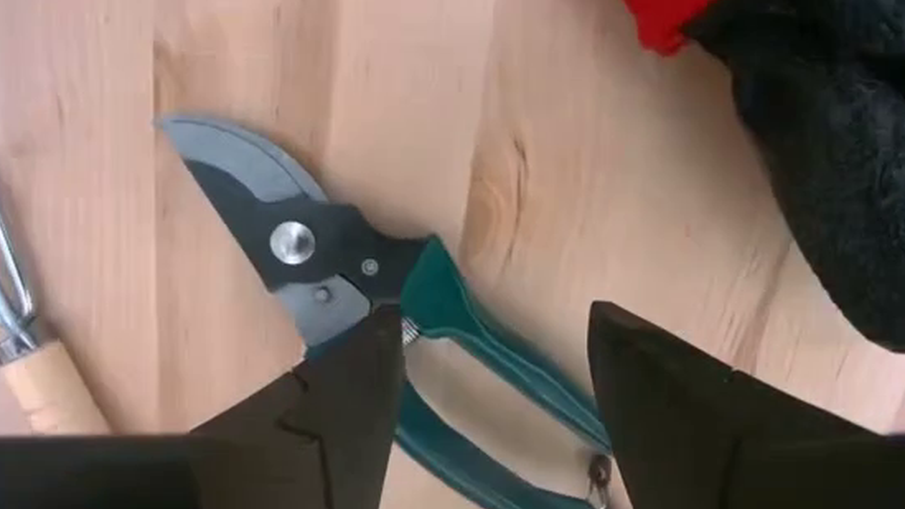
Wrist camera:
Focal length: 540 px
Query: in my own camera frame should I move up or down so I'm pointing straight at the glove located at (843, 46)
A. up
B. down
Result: A
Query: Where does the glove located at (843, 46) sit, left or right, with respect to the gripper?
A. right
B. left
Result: A
